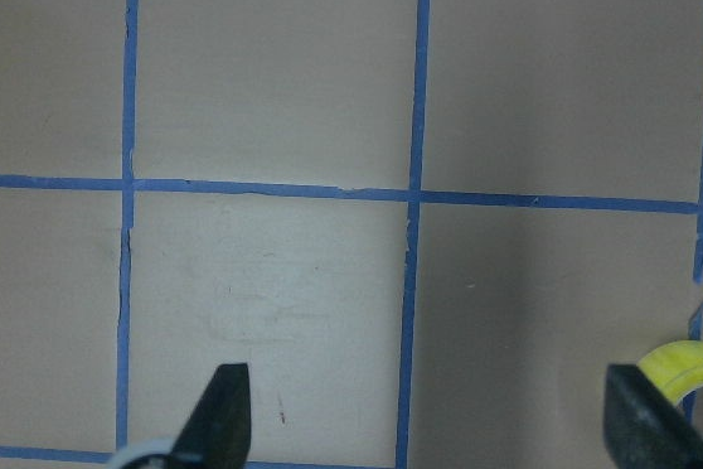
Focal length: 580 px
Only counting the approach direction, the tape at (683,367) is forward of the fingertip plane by 281 millimeters.
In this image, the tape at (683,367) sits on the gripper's right.
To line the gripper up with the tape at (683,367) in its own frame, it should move 222 millimeters to the right and 129 millimeters down.
